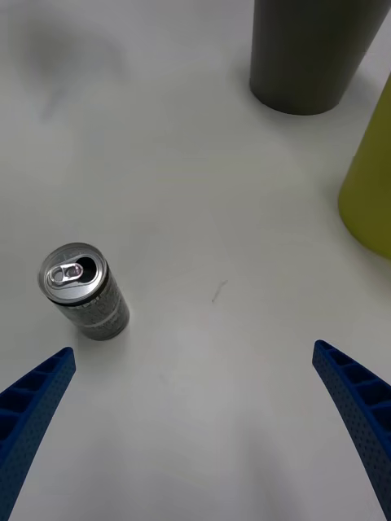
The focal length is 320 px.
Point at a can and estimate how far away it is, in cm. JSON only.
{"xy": [81, 289], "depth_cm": 23.8}
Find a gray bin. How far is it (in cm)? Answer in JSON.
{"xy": [314, 49], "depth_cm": 41.1}
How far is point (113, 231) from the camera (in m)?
0.384
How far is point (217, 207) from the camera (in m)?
0.406
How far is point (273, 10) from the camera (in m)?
0.401
